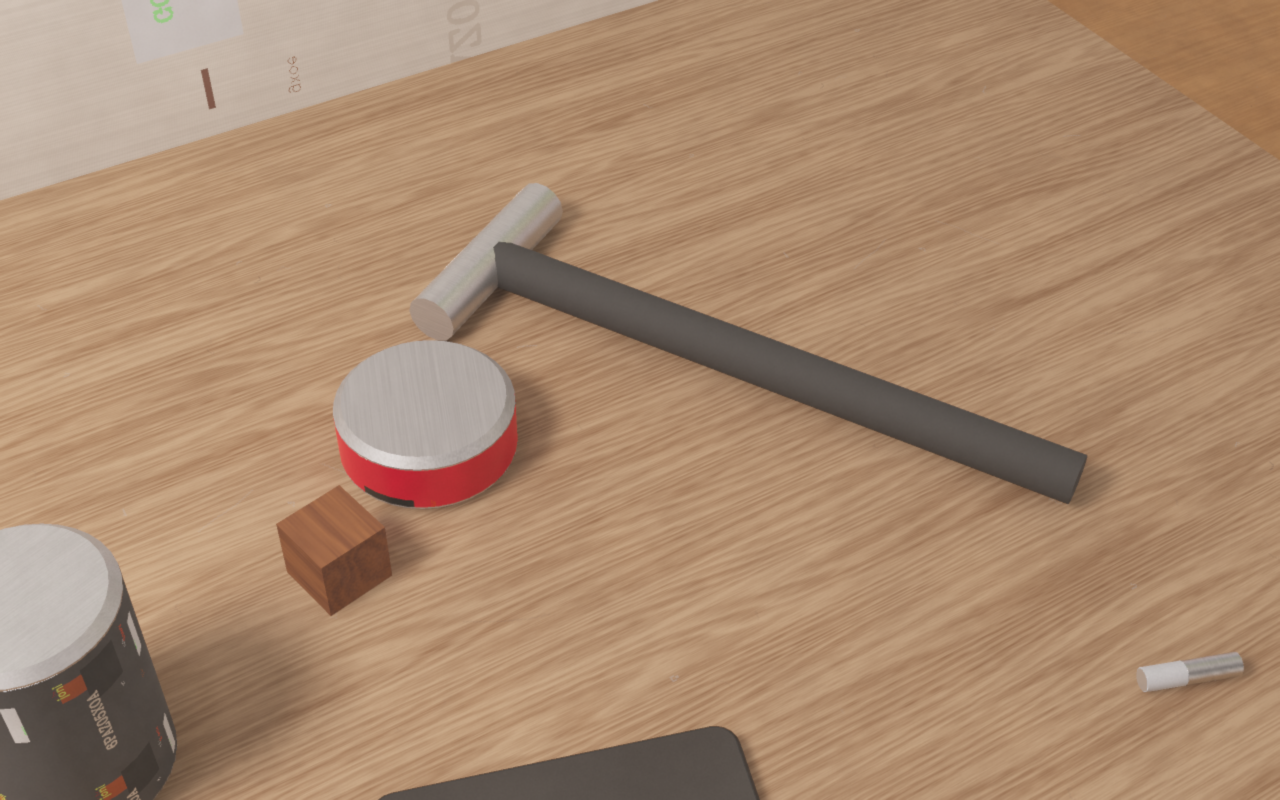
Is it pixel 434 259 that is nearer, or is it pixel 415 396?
pixel 415 396

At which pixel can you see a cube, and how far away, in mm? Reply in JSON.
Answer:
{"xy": [335, 549], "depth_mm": 670}

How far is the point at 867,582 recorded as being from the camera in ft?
2.312

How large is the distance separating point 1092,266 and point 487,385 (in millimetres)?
350

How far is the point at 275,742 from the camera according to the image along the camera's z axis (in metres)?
0.641

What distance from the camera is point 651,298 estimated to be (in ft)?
2.623

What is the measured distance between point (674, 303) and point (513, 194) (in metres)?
0.151

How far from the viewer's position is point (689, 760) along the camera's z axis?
0.629 metres

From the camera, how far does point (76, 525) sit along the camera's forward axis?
2.364ft

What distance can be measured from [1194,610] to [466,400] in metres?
0.342

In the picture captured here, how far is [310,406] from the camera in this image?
30.59 inches

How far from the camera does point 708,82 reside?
3.224 ft

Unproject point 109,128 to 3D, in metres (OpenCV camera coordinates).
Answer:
(-0.303, -0.155, 0.896)

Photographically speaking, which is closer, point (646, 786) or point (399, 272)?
point (646, 786)

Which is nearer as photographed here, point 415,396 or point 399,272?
point 415,396

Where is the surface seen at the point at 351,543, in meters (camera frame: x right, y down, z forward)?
(-0.124, 0.061, 0.673)

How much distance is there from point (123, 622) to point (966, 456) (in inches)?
15.22

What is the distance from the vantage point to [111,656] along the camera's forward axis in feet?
1.828

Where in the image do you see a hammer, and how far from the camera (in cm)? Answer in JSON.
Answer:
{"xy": [727, 349], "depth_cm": 77.9}
